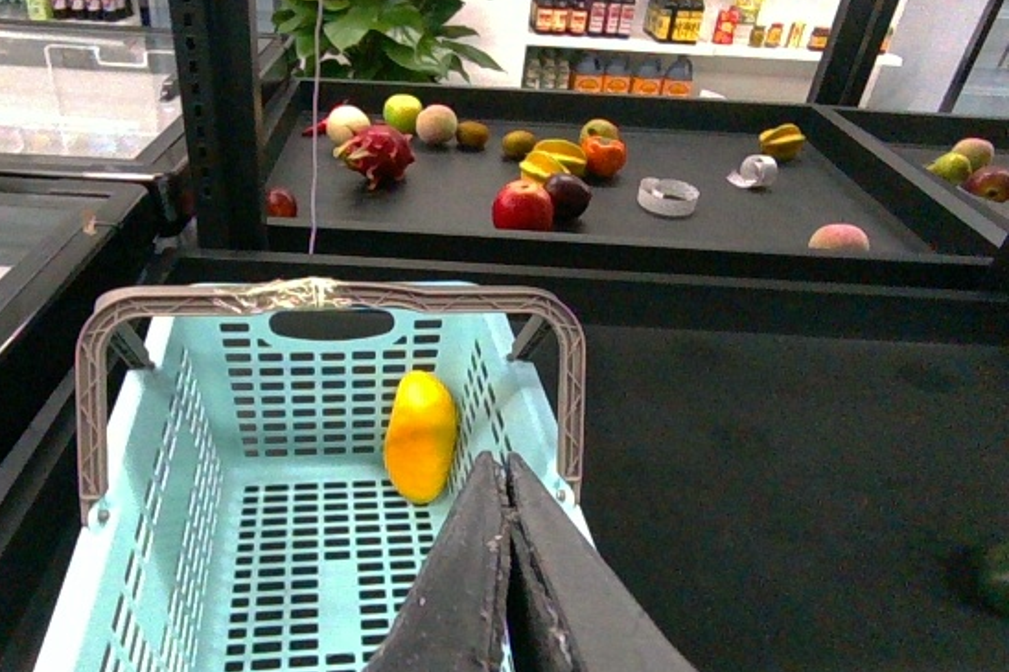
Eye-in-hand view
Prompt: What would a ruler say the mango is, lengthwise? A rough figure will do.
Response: about 0.12 m

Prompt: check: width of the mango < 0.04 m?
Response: no

